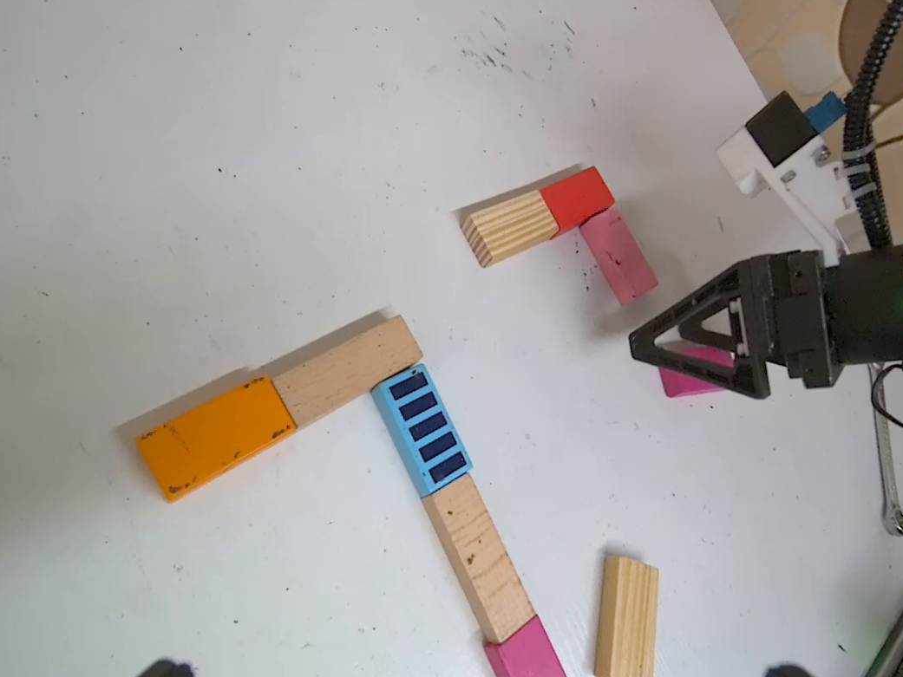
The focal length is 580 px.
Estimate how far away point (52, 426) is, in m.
0.233
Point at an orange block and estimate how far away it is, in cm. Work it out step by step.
Location: (243, 421)
Edges: (200, 406), (233, 465)
Span in pixels = √((233 − 200)² + (465 − 406)²) = 68 px
True span ≈ 2.8 cm
Distance from the camera = focal length × true span / span in pixels = 580 × 2.8 / 68 = 23.9 cm
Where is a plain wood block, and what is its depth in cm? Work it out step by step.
Location: (341, 374)
Edges: (285, 403), (413, 339)
Span in pixels = √((413 − 285)² + (403 − 339)²) = 143 px
True span ≈ 7.1 cm
Distance from the camera = focal length × true span / span in pixels = 580 × 7.1 / 143 = 28.8 cm
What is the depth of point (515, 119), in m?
0.409
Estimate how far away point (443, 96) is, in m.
0.384
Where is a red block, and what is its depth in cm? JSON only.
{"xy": [579, 198], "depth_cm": 39.5}
